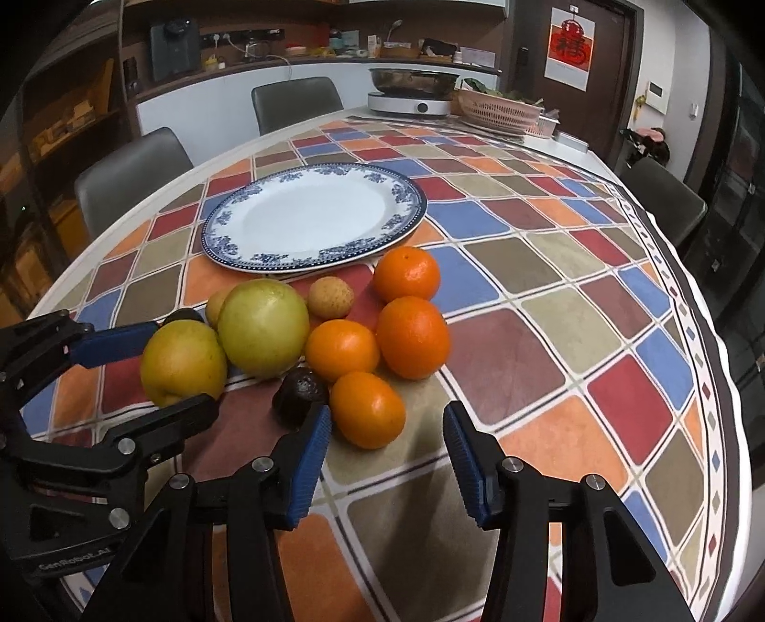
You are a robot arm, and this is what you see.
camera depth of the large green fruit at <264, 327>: 12.3 cm
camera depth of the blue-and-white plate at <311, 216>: 25.7 cm
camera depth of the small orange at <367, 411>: 11.6 cm
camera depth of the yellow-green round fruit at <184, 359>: 11.0 cm
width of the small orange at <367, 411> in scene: 3.5 cm
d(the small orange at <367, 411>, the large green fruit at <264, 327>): 5.8 cm
